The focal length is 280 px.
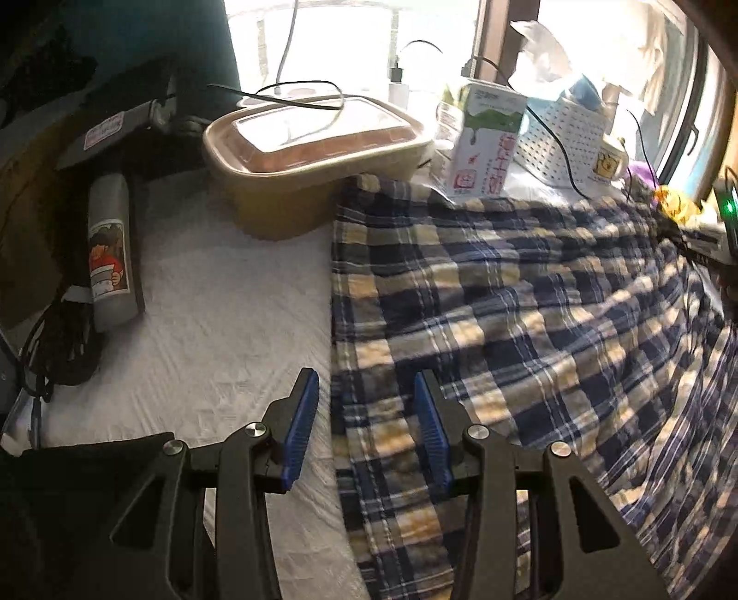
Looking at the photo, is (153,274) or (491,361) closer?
(491,361)

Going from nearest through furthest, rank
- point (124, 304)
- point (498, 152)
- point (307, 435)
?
1. point (307, 435)
2. point (124, 304)
3. point (498, 152)

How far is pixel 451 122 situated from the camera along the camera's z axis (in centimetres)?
18.1

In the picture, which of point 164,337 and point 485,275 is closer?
point 164,337

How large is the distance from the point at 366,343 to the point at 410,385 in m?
0.03

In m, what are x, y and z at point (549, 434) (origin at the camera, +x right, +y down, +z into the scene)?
(0.088, 0.061, 0.102)

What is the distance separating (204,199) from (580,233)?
1.077 feet

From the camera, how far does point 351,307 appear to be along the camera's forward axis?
0.15m

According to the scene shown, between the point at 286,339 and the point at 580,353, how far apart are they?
0.16 metres

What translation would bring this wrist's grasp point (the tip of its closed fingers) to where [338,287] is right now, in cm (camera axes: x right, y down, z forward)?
(-1.4, -4.5, 2.2)

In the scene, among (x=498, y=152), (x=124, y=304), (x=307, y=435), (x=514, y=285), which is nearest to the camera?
(x=307, y=435)

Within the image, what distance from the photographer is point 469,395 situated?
0.389ft

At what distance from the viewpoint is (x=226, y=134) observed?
148 millimetres

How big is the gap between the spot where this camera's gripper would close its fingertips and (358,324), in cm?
2.7

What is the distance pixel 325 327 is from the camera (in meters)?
0.14

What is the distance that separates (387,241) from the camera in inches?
6.78

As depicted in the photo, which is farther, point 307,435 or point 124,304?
point 124,304

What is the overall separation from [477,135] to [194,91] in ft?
0.78

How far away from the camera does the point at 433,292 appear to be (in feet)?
0.50

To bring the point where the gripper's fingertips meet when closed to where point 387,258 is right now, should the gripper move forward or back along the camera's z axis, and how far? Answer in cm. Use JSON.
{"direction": "forward", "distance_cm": 3.5}

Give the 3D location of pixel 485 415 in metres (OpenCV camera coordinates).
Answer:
(0.055, 0.050, 0.113)

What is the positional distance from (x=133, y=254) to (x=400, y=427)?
0.18 metres

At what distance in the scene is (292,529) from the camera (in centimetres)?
8.5

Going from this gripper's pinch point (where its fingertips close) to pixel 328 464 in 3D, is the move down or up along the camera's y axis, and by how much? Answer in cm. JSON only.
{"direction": "down", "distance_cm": 3.1}

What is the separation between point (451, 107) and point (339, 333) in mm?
190

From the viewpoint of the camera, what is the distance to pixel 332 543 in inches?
3.27

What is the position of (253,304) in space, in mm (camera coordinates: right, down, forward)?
(-61, -1, 148)
